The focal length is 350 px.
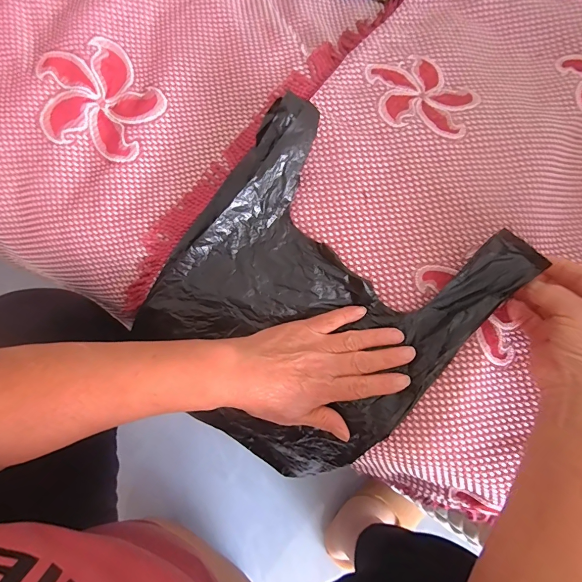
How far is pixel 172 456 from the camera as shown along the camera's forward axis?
0.71m

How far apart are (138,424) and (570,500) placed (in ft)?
2.26

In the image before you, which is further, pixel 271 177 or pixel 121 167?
pixel 121 167

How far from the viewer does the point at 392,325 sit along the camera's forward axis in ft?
1.11

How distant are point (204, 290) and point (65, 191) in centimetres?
19.8

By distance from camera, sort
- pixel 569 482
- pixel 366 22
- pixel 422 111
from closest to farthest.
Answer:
pixel 569 482 < pixel 422 111 < pixel 366 22

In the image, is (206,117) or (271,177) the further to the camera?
(206,117)

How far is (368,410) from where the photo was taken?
0.33m

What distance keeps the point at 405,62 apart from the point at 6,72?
1.477 feet

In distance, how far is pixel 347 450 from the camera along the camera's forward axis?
34.1 centimetres

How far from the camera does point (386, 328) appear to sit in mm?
332

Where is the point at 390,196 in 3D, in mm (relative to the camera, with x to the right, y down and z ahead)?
(101, -96, 358)

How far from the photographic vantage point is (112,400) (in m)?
0.27

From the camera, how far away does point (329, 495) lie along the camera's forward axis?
2.263 ft

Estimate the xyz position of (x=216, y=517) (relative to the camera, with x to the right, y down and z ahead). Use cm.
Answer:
(-14.4, 43.7, 68.2)

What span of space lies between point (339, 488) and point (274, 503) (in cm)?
13.2

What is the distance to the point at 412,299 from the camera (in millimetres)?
338

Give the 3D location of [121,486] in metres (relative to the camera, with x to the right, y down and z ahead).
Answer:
(-0.326, 0.376, 0.681)

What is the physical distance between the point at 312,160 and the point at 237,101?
11.0cm

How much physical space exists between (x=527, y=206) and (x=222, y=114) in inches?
13.11

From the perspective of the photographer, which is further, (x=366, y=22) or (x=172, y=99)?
(x=366, y=22)

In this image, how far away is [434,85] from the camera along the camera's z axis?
15.24 inches

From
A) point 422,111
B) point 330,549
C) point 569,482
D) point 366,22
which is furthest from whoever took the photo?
point 330,549
